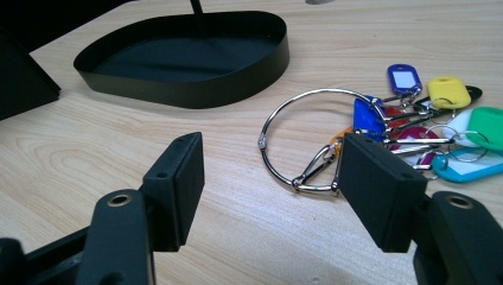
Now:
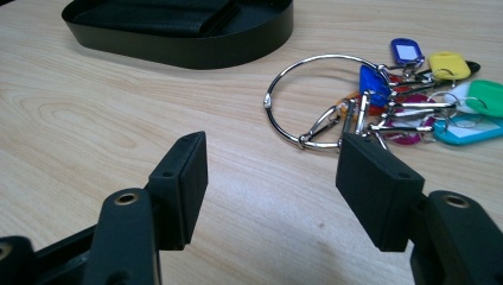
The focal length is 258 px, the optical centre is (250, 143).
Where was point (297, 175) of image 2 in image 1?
[291, 221]
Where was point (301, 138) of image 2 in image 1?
[295, 181]
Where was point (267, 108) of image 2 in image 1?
[262, 148]
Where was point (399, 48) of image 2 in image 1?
[396, 75]
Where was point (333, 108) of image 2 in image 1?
[328, 147]
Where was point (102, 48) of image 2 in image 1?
[109, 91]
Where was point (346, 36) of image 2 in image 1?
[343, 64]
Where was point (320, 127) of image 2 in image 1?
[315, 167]
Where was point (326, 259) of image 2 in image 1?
out of view
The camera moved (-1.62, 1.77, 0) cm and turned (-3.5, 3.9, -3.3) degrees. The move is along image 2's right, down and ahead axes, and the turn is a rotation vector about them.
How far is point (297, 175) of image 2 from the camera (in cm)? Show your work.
Same point in image 1: (291, 221)
Lens distortion: small
Without the rotation = (291, 221) rotated by (3.5, -3.9, 3.3) degrees = (269, 205)
Disparity in y = 205 - 175 = 30 px
Pixels from centre = 205 - 143 = 62 px
Depth = (focal length * move down - pixels from centre * move ahead) / disparity = (258 * 1.77 - 62 * 0) / 30 = (456.66 - 0) / 30 = 456.66 / 30 = 15.2 cm
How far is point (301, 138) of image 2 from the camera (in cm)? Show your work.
Same point in image 1: (295, 181)
Lens distortion: small
Without the rotation = (295, 181) rotated by (3.5, -3.9, 3.3) degrees = (275, 167)
Disparity in y = 167 - 138 = 29 px
Pixels from centre = 167 - 143 = 24 px
Depth = (focal length * move down - pixels from centre * move ahead) / disparity = (258 * 1.77 - 24 * 0) / 29 = (456.66 - 0) / 29 = 456.66 / 29 = 15.7 cm
